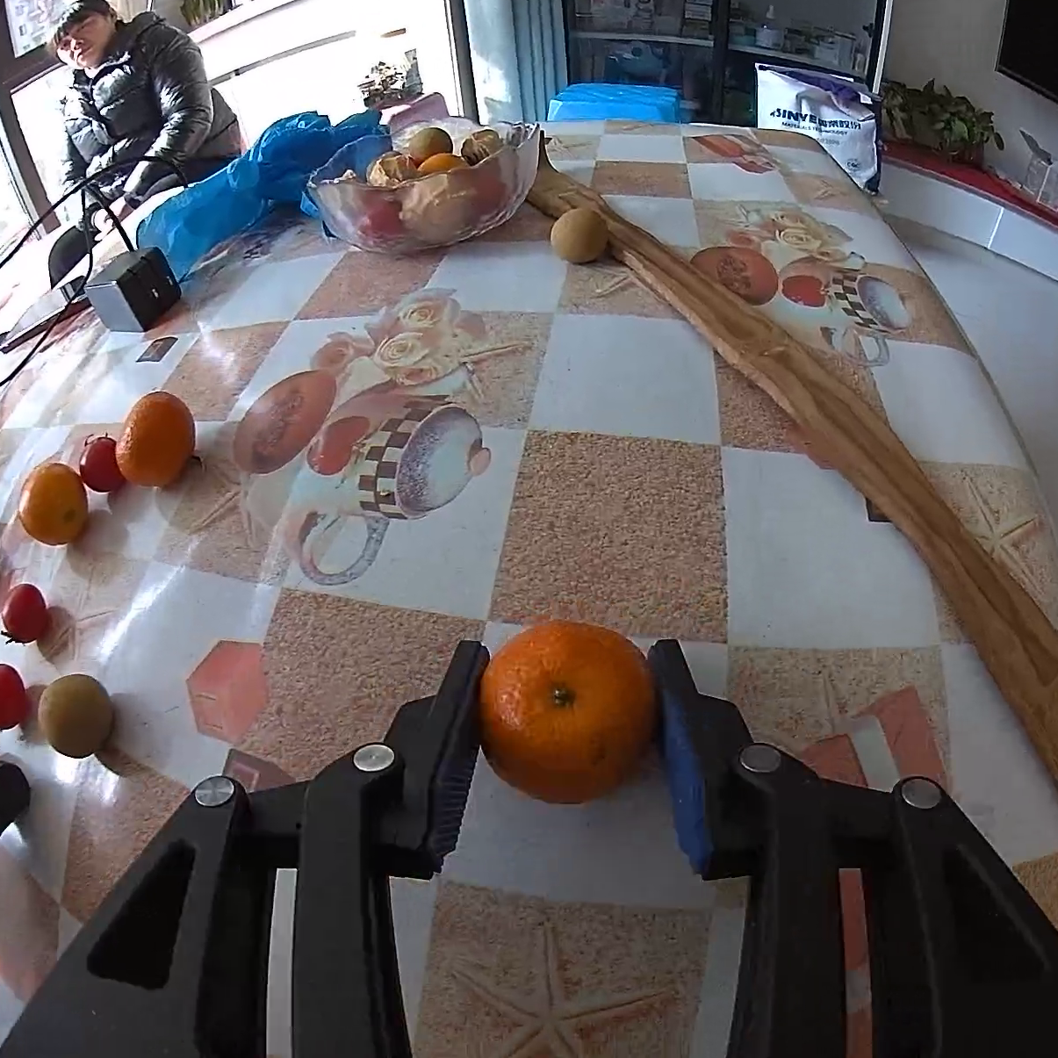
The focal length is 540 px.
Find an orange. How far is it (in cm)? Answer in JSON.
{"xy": [564, 694], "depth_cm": 9.5}
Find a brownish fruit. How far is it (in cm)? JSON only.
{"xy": [428, 140], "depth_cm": 24.1}
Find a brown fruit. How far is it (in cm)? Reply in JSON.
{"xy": [579, 235], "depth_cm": 21.6}
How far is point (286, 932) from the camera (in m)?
0.09
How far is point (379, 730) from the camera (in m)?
0.12
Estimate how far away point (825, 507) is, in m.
0.15
